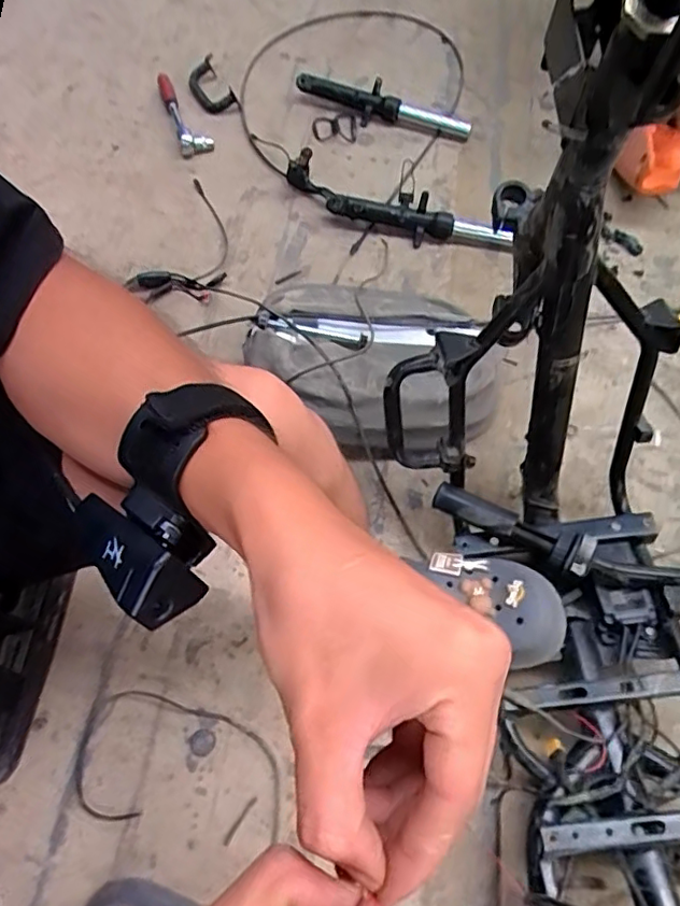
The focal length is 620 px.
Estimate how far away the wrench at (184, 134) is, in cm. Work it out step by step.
Edges: (163, 72), (193, 157)
Physical size across the line of sight: about 16.7 cm
Size in the image = sqrt((193 - 163)^2 + (157 - 72)^2) = 90 px
Depth = focal length * physical size / size in the image = 620 * 16.7 / 90 = 115.0 cm
